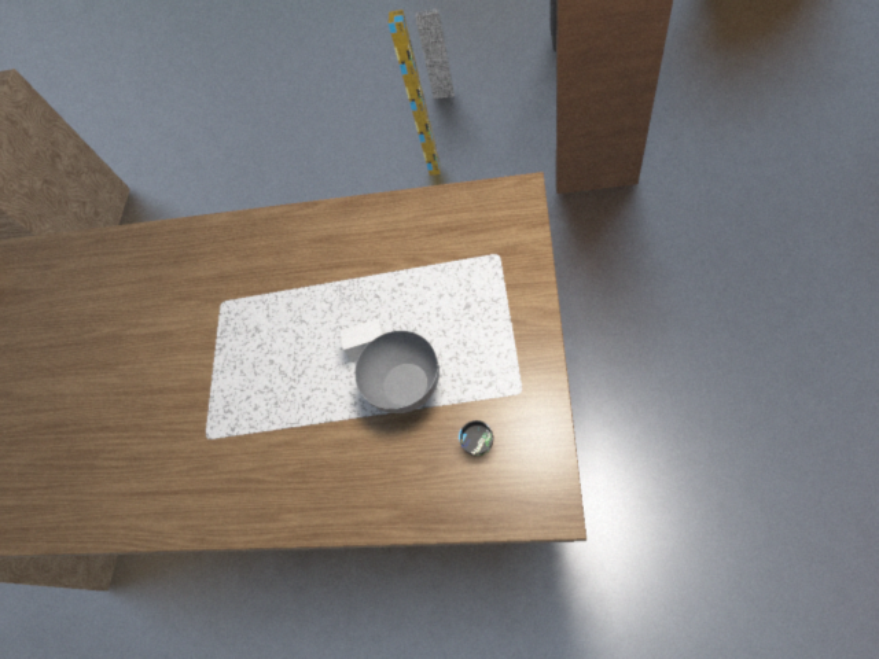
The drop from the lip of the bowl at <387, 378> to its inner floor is 8 cm.
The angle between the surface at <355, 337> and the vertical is 89 degrees.
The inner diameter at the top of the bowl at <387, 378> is 16 cm.
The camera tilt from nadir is 29 degrees.
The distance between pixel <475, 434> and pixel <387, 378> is 22 cm.
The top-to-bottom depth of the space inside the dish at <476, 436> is 2 cm.
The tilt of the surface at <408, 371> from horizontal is 1 degree.
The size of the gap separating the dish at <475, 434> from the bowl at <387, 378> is 8 cm.
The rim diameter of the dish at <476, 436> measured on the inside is 6 cm.
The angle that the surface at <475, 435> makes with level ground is 0 degrees.
